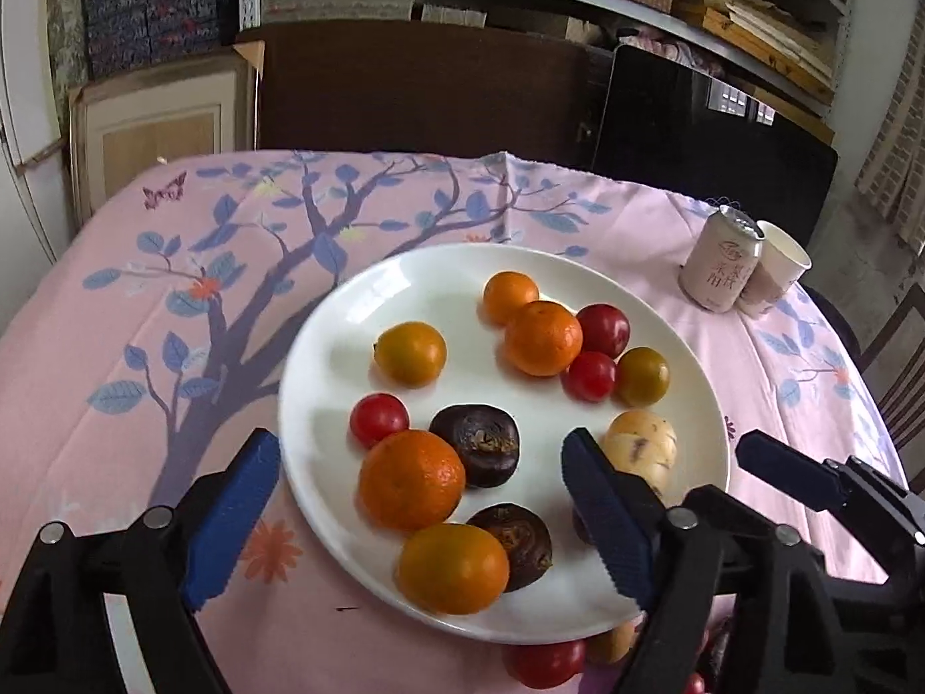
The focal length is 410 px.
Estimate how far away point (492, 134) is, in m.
0.949
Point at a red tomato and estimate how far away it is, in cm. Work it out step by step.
Position in the image: (379, 416)
Opposite edges: (350, 431), (402, 404)
Size in the image = √((402 − 350)² + (431 − 404)²) = 59 px
Physical size ≈ 2.8 cm
Depth = focal length × physical size ÷ size in the image = 410 × 2.8 ÷ 59 = 19.5 cm
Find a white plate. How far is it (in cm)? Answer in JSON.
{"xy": [434, 286], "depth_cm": 28.2}
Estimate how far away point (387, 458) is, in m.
0.161
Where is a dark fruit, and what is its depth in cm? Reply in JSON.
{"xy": [524, 536], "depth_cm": 15.4}
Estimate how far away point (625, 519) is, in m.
0.074
